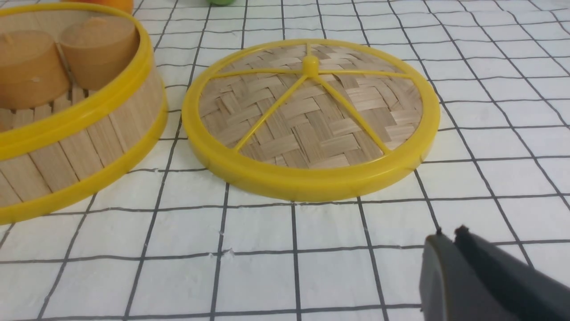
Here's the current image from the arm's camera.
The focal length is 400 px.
pixel (320, 155) → the lid @ (311, 116) length (centimeters): 3.8
pixel (278, 212) distance from the basket @ (79, 134) (centimeters): 14.1
pixel (392, 178)–pixel (313, 99) distance (centimeters): 8.9
the lid @ (311, 116) camera range (centimeters): 31.0
pixel (352, 36) depth from viewpoint (centimeters): 47.2
estimated depth of pixel (320, 155) (centimeters): 28.9
